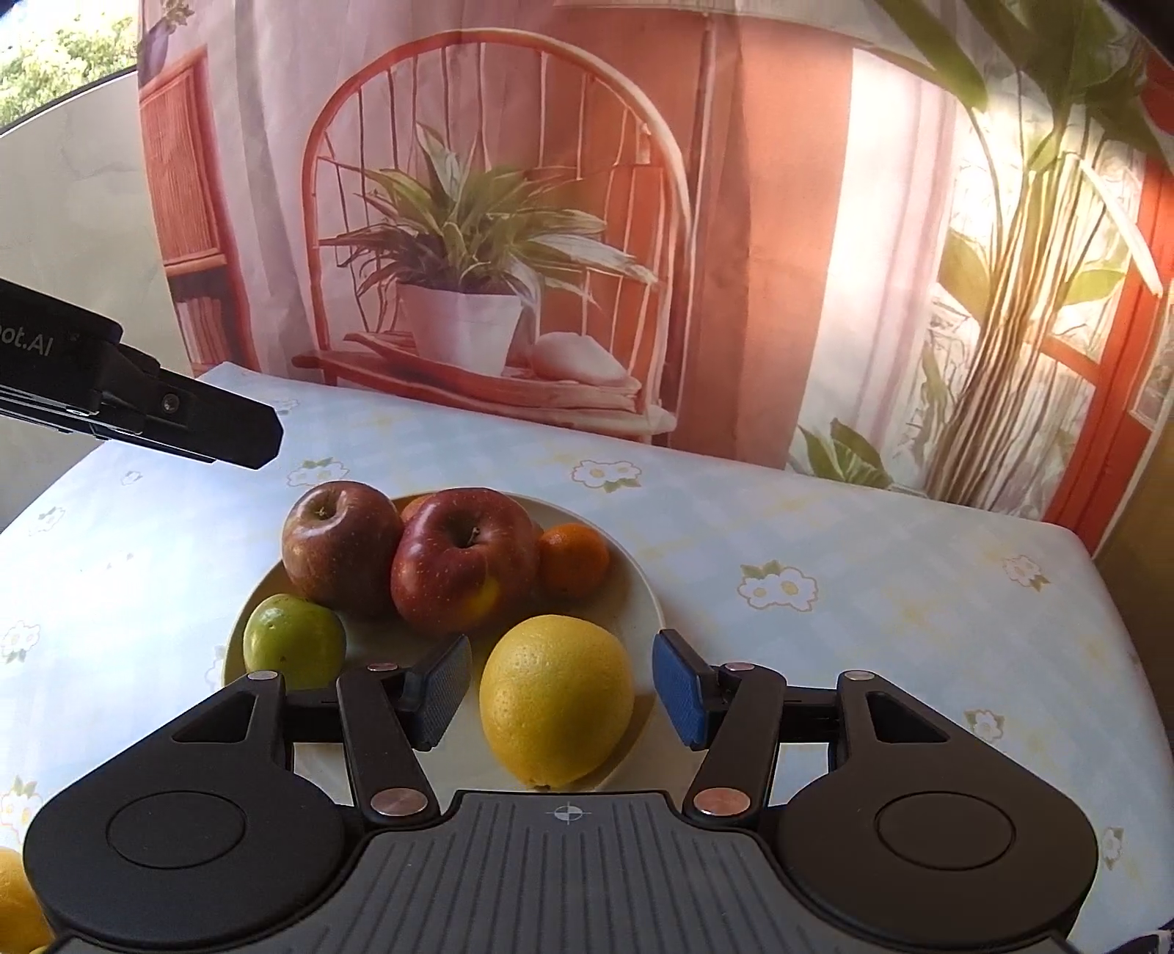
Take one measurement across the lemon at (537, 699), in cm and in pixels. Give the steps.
True size: about 5.2 cm
Edge pixels: (479, 696), (633, 706)
Apparent size = sqrt((633 - 479)^2 + (706 - 696)^2) = 154 px
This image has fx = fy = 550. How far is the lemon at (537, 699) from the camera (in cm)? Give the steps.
Distance = focal length * true size / apparent size = 550 * 5.2 / 154 = 18.6 cm
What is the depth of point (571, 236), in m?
0.41
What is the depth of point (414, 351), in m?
0.55
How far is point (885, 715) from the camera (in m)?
0.07
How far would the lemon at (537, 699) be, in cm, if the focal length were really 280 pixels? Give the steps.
Distance = focal length * true size / apparent size = 280 * 5.2 / 154 = 9.5 cm
